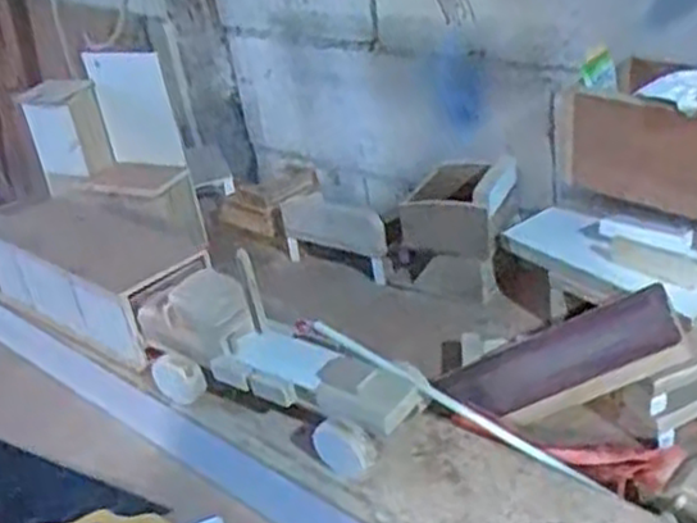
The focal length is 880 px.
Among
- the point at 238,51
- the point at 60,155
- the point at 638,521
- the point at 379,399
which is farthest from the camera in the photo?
the point at 238,51

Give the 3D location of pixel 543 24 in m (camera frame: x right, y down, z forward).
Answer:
(0.243, -0.294, 1.076)

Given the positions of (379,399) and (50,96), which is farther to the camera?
(50,96)

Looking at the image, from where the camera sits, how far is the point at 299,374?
0.69 meters

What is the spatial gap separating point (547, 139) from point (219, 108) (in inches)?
29.13

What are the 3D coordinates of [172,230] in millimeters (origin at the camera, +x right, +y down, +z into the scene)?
(-194, -35, 973)

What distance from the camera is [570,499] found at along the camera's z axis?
0.60 meters

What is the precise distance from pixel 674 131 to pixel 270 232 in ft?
1.81

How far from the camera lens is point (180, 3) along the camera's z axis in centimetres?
158.1

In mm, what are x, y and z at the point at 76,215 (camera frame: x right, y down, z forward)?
(-319, -54, 1039)

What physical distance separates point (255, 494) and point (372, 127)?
0.79 metres

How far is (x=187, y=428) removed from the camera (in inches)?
30.41

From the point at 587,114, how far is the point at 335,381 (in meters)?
0.35

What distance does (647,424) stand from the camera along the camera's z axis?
719 millimetres

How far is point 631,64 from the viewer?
3.051 feet

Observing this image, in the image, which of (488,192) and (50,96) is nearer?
(488,192)

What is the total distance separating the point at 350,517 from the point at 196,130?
1184 millimetres

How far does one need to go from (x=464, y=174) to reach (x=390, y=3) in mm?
356

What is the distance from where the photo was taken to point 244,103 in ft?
5.21

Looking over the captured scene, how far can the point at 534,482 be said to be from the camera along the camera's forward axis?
2.046 ft

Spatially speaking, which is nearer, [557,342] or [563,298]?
[557,342]

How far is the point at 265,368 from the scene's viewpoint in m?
0.71

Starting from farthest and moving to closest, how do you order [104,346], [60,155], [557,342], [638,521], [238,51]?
1. [238,51]
2. [60,155]
3. [104,346]
4. [557,342]
5. [638,521]
